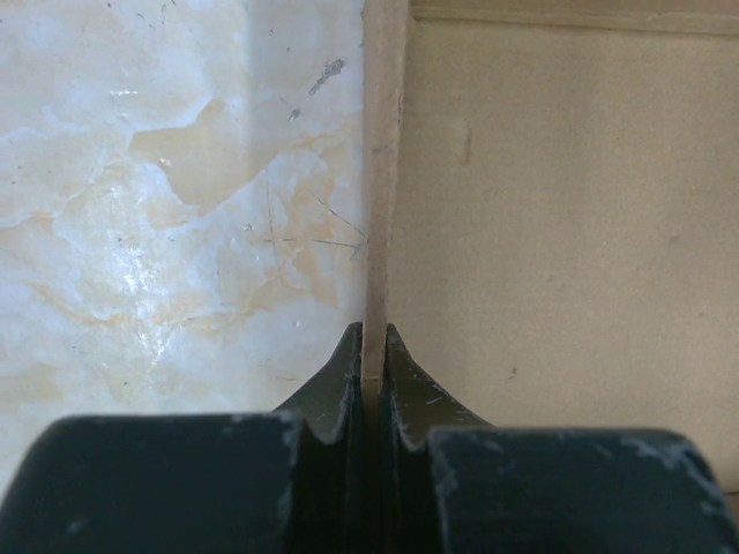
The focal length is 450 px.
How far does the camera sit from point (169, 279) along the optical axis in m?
0.147

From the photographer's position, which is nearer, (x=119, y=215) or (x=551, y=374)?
(x=119, y=215)

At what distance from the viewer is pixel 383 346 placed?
4.72 inches

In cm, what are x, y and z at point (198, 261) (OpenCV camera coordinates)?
(-5.8, -0.5, 14.7)

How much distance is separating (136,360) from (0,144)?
76mm

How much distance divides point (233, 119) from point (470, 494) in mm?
133

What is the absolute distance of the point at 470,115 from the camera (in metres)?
0.143

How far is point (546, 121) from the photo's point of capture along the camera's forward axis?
0.146m

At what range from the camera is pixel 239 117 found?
0.449ft

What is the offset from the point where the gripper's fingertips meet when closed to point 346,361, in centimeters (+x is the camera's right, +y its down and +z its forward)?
(-0.8, 0.1, -4.2)

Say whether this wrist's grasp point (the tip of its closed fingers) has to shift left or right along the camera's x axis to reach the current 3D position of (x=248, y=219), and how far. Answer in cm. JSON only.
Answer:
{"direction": "left", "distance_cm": 4.2}

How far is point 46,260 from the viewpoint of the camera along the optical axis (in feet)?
0.462

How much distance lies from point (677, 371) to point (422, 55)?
152 millimetres

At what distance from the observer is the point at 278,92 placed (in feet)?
0.447

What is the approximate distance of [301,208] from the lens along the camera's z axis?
0.481 feet

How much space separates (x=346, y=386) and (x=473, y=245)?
0.080 metres

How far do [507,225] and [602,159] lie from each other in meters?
0.038

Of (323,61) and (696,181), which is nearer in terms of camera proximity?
(323,61)

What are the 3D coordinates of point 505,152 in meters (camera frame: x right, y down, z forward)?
(0.042, -0.041, 0.147)

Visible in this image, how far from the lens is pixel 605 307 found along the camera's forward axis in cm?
16.4

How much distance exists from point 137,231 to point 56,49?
0.178 feet

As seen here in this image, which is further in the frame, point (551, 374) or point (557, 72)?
point (551, 374)

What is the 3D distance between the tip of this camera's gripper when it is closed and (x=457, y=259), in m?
0.038

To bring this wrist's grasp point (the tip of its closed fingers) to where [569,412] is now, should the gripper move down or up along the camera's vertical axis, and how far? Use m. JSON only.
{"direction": "down", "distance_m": 0.033}

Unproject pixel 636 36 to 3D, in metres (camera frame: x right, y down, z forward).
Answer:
(0.083, -0.077, 0.142)
